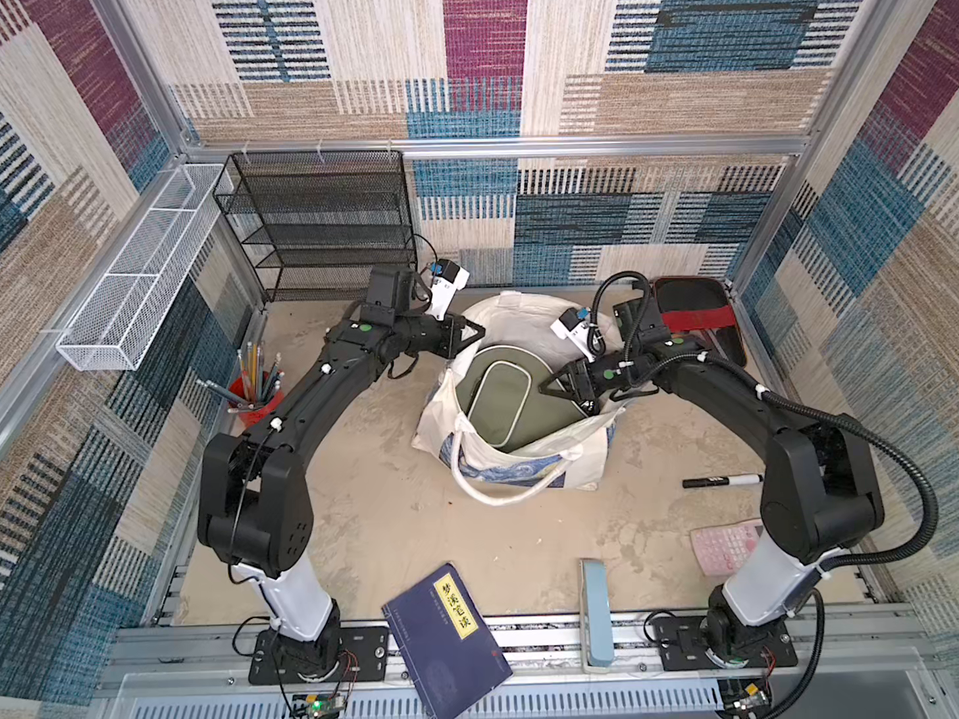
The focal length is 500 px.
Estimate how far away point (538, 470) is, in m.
0.812
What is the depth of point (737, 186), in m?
1.062
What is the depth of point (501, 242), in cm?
116.9
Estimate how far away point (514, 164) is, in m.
1.020
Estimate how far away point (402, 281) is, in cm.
69.4
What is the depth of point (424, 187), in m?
1.052
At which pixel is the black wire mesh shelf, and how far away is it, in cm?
(338, 217), 111.7 cm
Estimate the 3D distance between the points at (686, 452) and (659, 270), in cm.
48.3
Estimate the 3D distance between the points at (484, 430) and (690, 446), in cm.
43.2
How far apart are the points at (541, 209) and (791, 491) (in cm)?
77.7
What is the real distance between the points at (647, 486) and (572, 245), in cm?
56.5
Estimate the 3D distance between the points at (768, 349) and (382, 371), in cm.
93.8
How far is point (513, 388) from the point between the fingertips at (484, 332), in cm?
10.6
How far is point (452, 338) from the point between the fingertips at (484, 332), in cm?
10.8
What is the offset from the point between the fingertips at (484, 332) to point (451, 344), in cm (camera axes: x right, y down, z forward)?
-5.1, 1.9, -9.5
